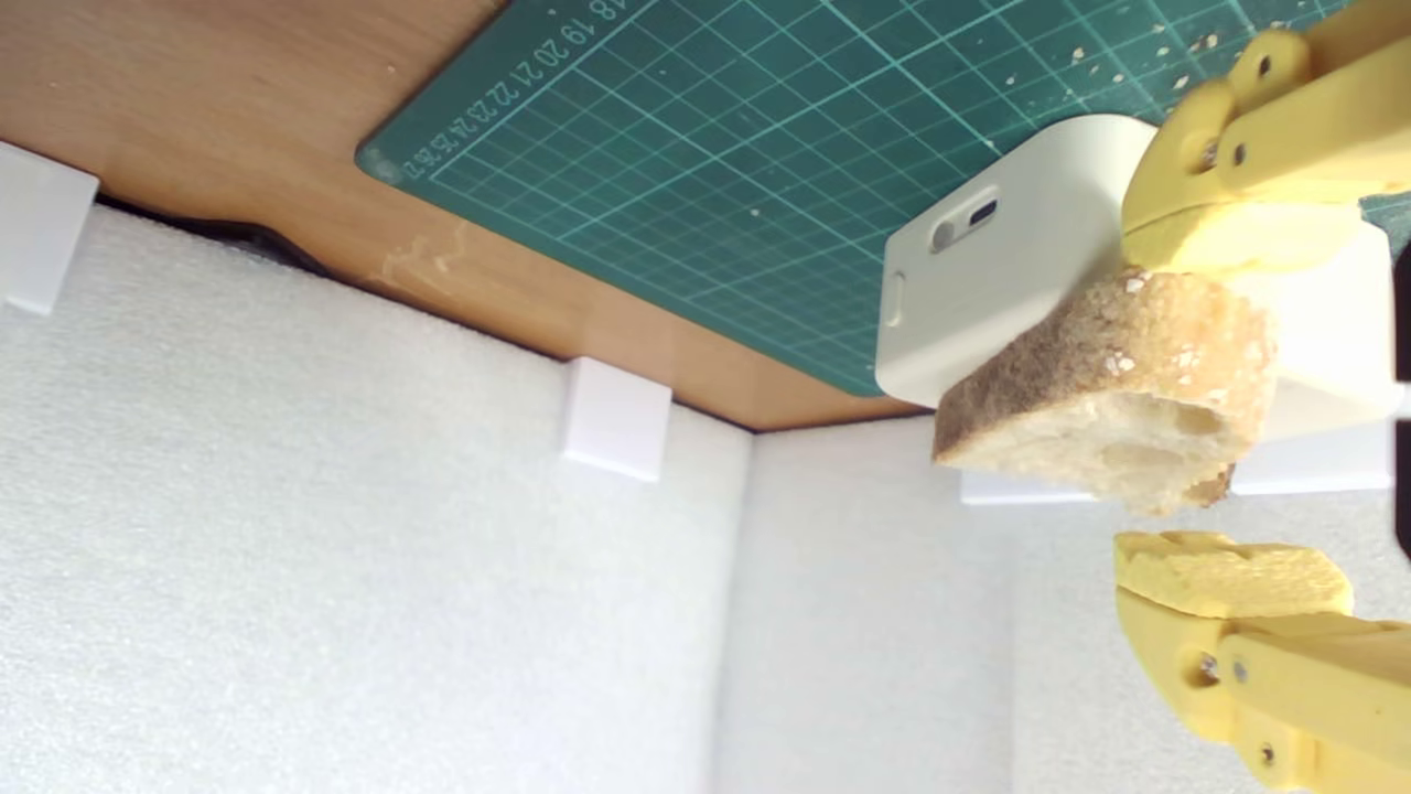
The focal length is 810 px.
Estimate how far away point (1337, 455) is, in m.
0.338
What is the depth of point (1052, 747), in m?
0.413
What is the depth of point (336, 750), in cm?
42.0
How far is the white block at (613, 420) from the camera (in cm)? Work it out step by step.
True size ~ 6.6 cm
Opposite edges: (600, 466), (627, 373)
Size in pixels = sqrt((627 - 600)**2 + (466 - 373)**2) = 97 px
Depth = focal length * true size / size in pixels = 810 * 6.6 / 97 = 55.1 cm
